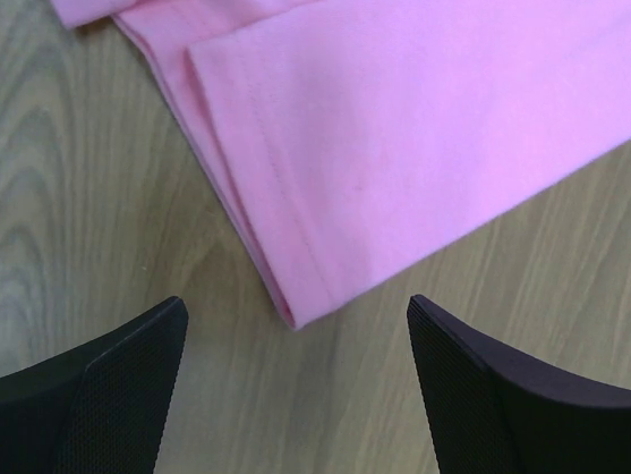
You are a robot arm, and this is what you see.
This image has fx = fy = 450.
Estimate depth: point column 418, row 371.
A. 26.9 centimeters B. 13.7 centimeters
B.

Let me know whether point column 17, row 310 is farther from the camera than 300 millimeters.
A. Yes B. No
B.

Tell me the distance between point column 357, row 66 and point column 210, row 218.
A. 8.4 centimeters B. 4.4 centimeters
A.

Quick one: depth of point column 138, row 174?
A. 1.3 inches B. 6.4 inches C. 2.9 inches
B.

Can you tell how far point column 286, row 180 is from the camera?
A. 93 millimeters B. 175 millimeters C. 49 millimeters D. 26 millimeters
B.

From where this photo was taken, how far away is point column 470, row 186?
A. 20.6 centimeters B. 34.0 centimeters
A.

